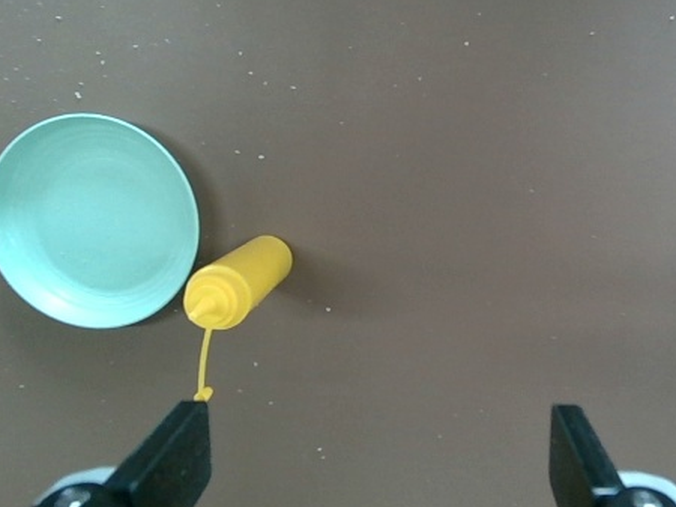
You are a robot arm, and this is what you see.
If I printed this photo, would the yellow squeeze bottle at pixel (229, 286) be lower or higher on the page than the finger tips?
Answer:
Higher.
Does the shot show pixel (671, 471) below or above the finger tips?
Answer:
Below.
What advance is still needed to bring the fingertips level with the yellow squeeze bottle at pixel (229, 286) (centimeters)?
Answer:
24.2 cm.
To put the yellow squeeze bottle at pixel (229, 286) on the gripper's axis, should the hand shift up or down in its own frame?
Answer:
Down.
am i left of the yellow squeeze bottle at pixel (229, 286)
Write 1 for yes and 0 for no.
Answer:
0
